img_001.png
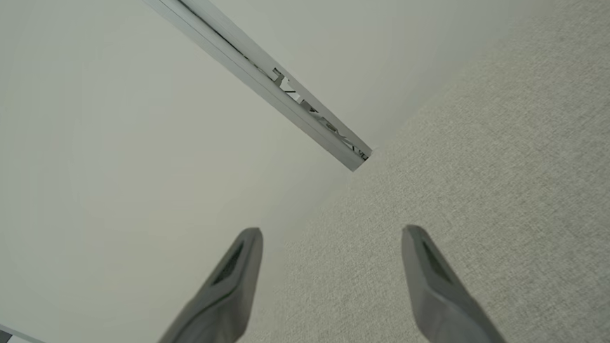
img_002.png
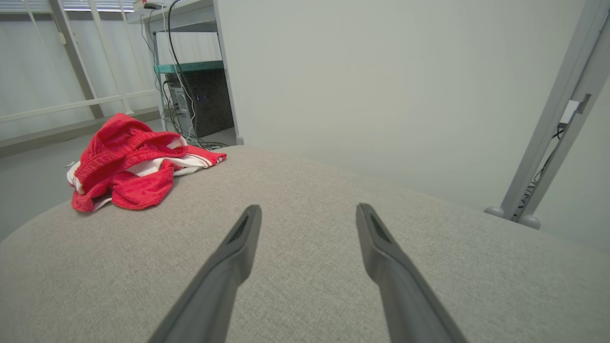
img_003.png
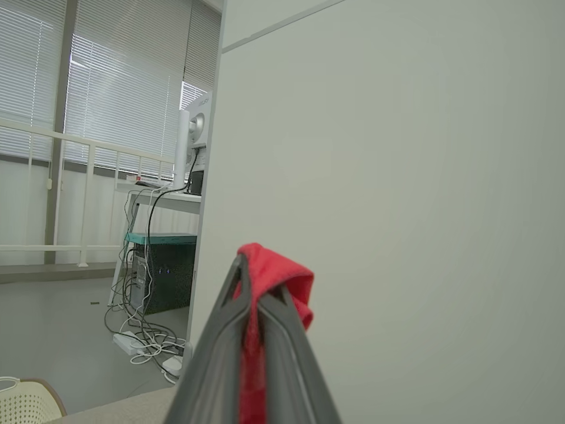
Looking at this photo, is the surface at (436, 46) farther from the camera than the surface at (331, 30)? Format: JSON {"estimate": false}
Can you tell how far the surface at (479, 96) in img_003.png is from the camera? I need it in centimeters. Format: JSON {"estimate_cm": 52.5}
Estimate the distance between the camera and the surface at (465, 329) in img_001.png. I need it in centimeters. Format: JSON {"estimate_cm": 6.8}
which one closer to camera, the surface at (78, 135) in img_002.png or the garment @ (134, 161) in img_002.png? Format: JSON {"estimate": "garment @ (134, 161) in img_002.png"}
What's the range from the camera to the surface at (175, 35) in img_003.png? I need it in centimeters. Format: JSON {"estimate_cm": 230.7}
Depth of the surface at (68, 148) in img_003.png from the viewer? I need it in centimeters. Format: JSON {"estimate_cm": 187.9}
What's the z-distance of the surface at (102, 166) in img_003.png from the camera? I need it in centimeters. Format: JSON {"estimate_cm": 203.4}
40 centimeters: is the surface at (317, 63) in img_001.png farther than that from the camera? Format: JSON {"estimate": true}
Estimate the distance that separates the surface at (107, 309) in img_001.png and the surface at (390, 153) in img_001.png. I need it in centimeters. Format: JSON {"estimate_cm": 92.6}
